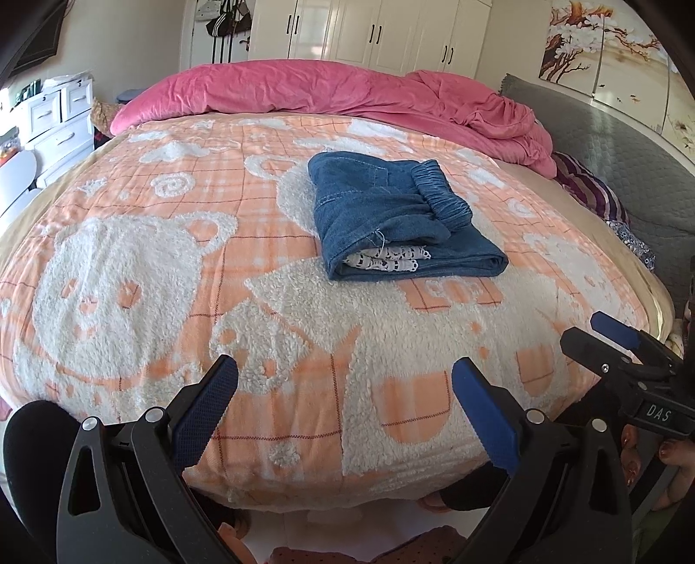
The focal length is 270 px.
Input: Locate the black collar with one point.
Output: Black collar not found.
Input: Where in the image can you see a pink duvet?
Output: (329, 93)
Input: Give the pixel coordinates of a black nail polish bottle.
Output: Not in this picture.
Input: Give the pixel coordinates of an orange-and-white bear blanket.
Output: (173, 269)
